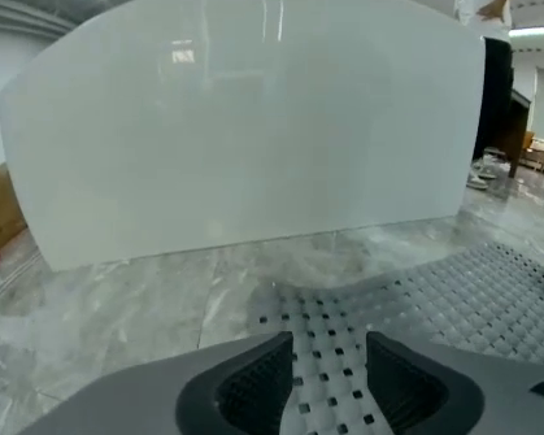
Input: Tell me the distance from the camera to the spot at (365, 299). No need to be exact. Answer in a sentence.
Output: In this image, the depth of the spot at (365, 299) is roughly 25 centimeters.
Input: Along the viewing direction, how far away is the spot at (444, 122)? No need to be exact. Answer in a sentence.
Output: From the look of it, the spot at (444, 122) is 34 centimeters from the camera.
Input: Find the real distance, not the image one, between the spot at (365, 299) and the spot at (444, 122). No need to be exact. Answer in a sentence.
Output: A string stretched from the spot at (365, 299) to the spot at (444, 122) would measure 47 centimeters.
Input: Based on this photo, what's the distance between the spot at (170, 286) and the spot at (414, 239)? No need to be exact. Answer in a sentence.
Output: Measured point to point, the spot at (170, 286) and the spot at (414, 239) are 53 centimeters apart.
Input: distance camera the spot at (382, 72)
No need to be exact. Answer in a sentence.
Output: The camera sees the spot at (382, 72) at a depth of 31 centimeters.
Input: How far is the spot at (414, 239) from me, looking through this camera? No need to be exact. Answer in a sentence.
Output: The spot at (414, 239) lies at roughly 36 centimeters from the camera.
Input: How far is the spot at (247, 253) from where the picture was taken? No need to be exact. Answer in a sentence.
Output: The depth of the spot at (247, 253) is 43 centimeters.
